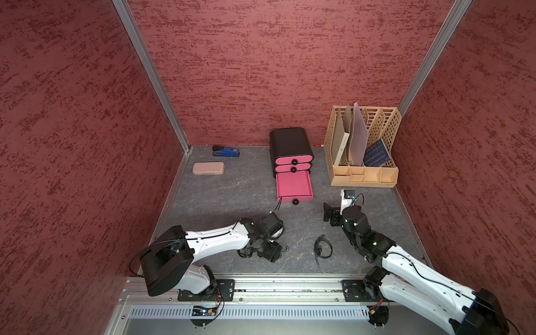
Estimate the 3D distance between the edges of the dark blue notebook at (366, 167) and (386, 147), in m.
0.13
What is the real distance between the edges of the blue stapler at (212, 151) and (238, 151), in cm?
15.3
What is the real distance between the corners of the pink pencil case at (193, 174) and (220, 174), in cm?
14.8
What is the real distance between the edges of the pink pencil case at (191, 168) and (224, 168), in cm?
18.0
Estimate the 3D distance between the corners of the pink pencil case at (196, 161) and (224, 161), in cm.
15.0
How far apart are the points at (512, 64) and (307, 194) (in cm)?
79.9
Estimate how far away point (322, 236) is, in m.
0.88
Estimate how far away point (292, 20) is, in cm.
75.4
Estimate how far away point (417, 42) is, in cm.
82.5
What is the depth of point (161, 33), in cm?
79.4
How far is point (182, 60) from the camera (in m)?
0.88
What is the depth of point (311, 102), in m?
1.03
